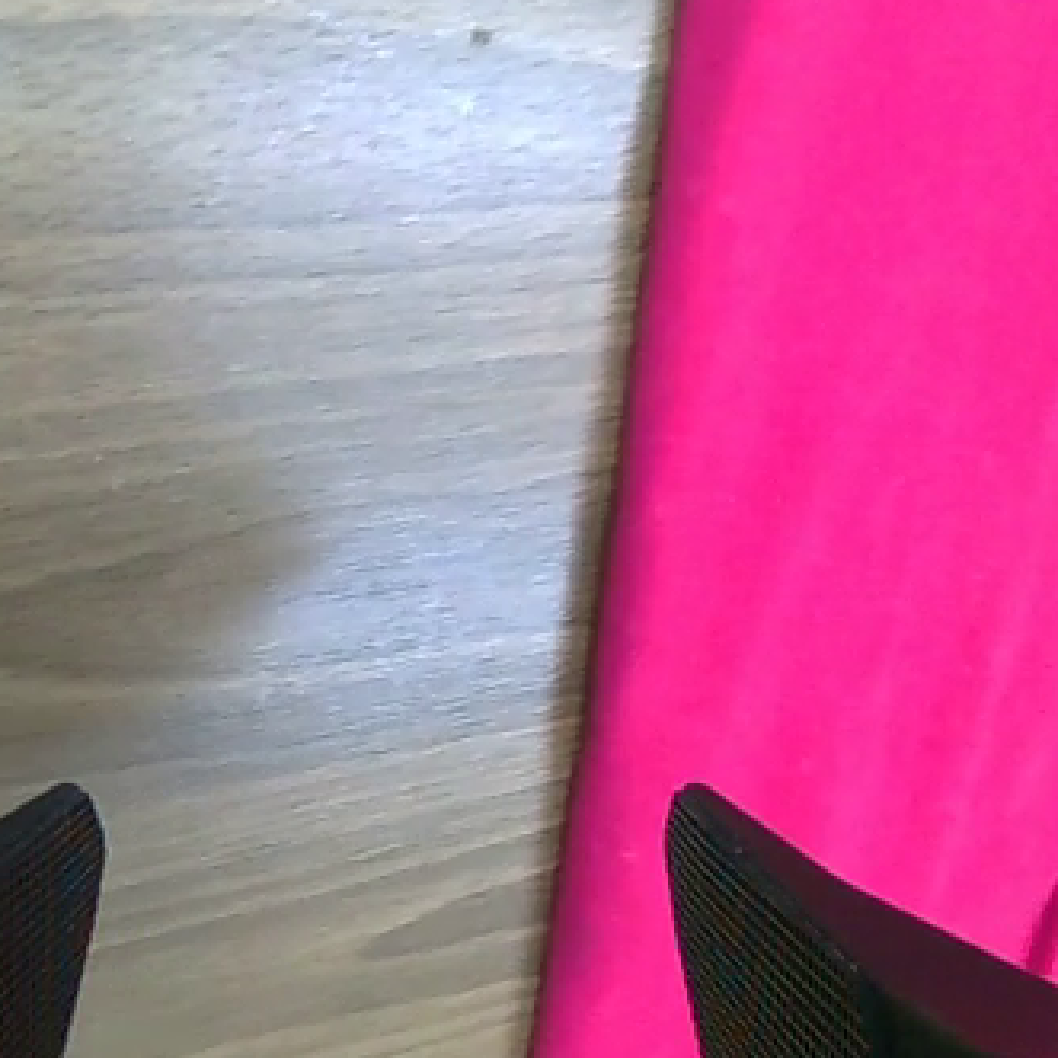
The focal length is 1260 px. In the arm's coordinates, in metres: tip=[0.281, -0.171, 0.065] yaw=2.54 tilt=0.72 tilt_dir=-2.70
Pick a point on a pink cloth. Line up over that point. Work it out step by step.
Pink cloth: at (1027, 544)
Where the gripper would land: (248, 674)
Offset right in the picture ≈ 0.169 m
Offset up in the picture ≈ 0.006 m
Picture right, in the arm's axes = (cos(yaw), sin(yaw)) = (cos(2.54), sin(2.54)) = (-0.824, 0.566)
Picture up, in the arm's axes = (-sin(yaw), cos(yaw)) = (-0.566, -0.824)
Move = offset right × picture right + offset up × picture up = 0.169 × (-0.824, 0.566) + 0.006 × (-0.566, -0.824) = (-0.143, 0.091) m
New position = tip + move = (0.281, -0.171) + (-0.143, 0.091) = (0.138, -0.080) m
Length of the move = √((-0.143)² + 0.091²) = 0.169 m
Lined up to begin with (within 0.02 m)? 0.169 ≥ 0.02, so no
